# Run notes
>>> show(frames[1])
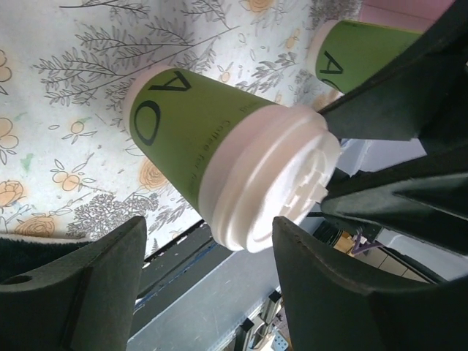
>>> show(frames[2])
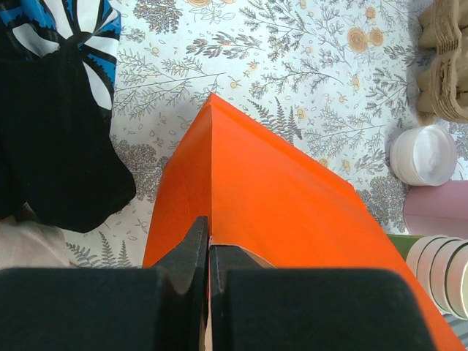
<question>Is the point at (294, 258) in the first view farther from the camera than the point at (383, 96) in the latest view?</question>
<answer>no</answer>
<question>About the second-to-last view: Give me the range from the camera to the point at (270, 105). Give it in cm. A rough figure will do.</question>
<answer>16</answer>
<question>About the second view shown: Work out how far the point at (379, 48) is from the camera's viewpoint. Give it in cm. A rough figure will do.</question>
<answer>52</answer>
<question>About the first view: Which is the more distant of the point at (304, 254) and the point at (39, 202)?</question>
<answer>point at (39, 202)</answer>
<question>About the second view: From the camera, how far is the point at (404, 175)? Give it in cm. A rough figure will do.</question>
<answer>50</answer>
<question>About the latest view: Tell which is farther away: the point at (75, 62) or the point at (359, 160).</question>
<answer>point at (359, 160)</answer>
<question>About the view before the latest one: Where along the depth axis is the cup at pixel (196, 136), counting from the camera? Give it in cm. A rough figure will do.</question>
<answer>16</answer>
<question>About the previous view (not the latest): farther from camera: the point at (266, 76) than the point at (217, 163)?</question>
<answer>yes</answer>
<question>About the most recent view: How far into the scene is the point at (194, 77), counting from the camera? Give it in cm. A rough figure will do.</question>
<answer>40</answer>
